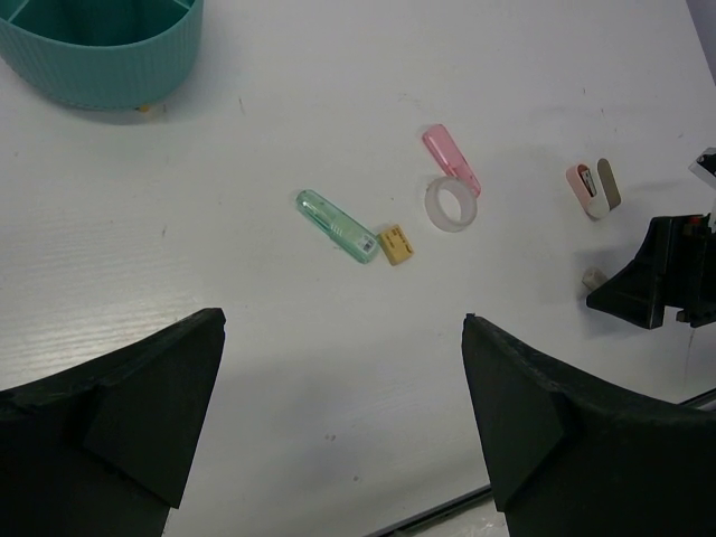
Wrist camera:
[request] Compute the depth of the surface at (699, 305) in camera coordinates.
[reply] 14.8 in
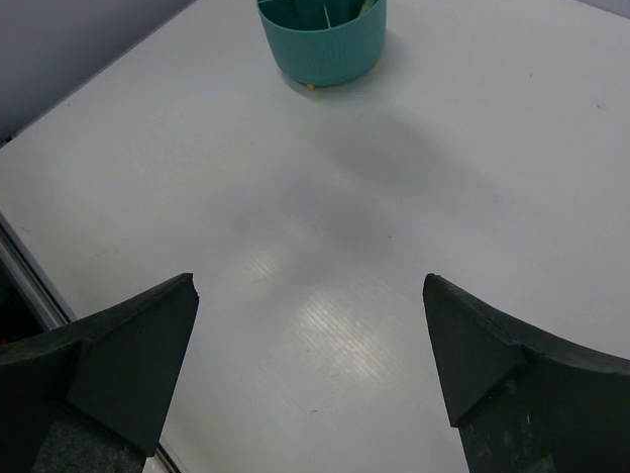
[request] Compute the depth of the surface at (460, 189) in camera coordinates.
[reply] 16.1 in
